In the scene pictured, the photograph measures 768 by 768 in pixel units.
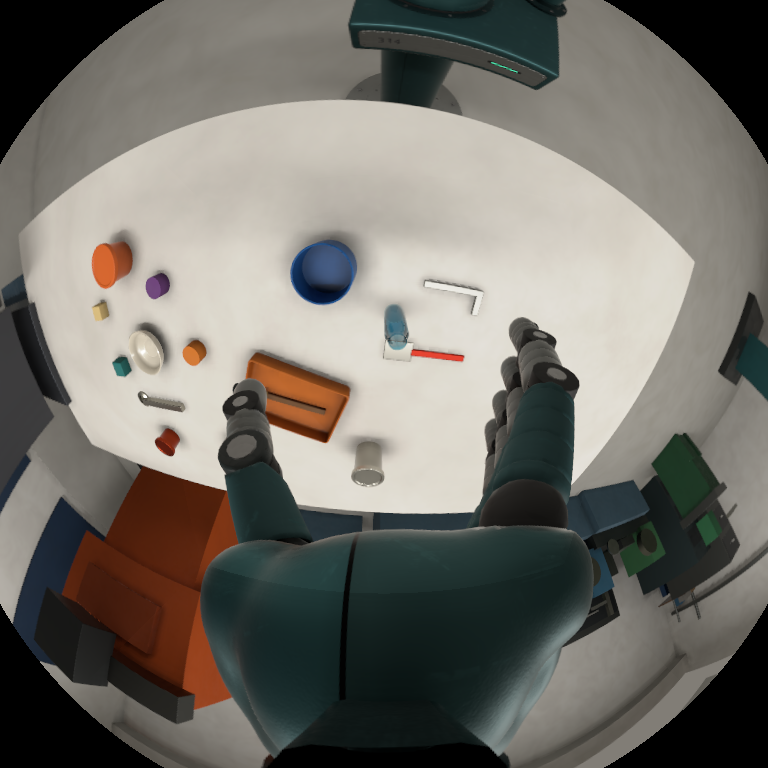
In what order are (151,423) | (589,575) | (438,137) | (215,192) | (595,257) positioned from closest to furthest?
(589,575), (438,137), (215,192), (595,257), (151,423)

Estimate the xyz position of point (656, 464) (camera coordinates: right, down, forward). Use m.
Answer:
(3.753, 1.109, 2.167)

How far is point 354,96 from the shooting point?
59.3 cm

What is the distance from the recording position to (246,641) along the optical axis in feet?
0.071

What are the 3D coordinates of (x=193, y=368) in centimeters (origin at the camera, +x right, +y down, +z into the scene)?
(-37.4, -3.0, 43.1)

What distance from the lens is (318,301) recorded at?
32.7 cm

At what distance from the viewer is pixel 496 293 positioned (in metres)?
0.362

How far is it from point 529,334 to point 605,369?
54.0 centimetres

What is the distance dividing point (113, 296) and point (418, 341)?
2.056ft

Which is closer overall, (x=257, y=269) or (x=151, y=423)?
(x=257, y=269)

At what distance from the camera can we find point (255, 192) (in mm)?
270

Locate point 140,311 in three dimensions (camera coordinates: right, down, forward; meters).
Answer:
(-0.474, -0.141, 0.352)

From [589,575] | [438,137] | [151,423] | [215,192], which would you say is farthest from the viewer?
[151,423]

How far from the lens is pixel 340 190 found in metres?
0.279

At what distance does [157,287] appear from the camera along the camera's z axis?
0.308m

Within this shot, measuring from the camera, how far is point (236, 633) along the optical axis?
0.080ft

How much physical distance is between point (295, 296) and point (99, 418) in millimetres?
889

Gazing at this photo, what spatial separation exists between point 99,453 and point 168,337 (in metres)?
3.314

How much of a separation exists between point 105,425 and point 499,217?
1201 mm

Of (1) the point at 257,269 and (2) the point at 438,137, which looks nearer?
(2) the point at 438,137

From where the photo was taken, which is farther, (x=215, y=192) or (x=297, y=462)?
(x=297, y=462)

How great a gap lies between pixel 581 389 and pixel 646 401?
7.359ft

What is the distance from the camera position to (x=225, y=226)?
29.3 centimetres
